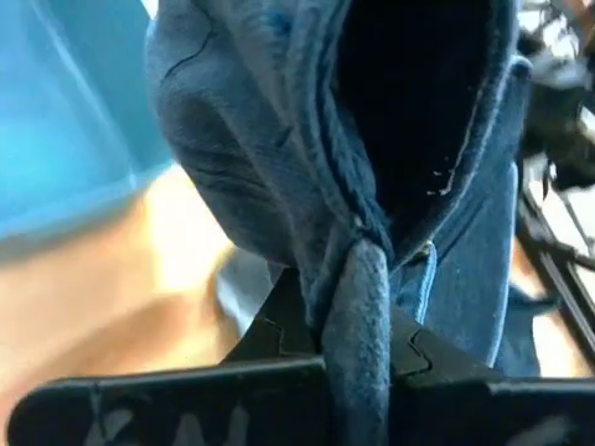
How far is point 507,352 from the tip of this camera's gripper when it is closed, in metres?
0.472

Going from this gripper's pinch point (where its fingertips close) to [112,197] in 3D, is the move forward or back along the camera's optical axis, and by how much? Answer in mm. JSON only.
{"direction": "forward", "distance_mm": 220}

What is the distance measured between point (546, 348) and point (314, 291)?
618mm

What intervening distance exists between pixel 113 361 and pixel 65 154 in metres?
0.167

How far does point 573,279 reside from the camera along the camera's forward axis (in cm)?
61.3

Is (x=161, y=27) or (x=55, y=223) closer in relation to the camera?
(x=161, y=27)

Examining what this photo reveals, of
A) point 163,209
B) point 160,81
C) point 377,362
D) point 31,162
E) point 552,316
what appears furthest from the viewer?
point 552,316

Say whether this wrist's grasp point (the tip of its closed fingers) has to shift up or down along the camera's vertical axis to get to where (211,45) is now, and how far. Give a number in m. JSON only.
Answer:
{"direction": "up", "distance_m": 0.059}

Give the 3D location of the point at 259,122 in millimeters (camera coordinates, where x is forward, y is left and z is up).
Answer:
(82, 8, 21)

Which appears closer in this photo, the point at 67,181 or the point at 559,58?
the point at 67,181

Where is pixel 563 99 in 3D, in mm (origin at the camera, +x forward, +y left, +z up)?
(356, -242, 112)

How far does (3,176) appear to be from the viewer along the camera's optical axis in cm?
29.7

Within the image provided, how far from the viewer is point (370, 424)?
0.196ft

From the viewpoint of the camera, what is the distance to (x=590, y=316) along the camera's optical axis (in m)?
0.606

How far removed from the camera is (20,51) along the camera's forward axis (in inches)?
12.87

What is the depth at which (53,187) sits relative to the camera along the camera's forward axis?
0.312m

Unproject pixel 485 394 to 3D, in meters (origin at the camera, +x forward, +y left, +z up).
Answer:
(0.039, -0.018, -0.017)

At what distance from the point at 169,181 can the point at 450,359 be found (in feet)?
1.114

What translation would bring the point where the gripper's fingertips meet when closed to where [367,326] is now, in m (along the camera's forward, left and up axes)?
(-0.044, 0.002, 0.003)

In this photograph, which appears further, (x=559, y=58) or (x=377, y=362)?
(x=559, y=58)

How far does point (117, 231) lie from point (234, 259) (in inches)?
3.91

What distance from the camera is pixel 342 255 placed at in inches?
2.89

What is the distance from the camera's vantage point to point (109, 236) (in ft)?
1.078

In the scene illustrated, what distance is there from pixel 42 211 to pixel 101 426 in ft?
1.049

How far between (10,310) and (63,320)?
0.034m

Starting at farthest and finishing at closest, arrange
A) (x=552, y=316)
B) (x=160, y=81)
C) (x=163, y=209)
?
(x=552, y=316), (x=163, y=209), (x=160, y=81)

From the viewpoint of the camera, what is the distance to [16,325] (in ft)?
0.924
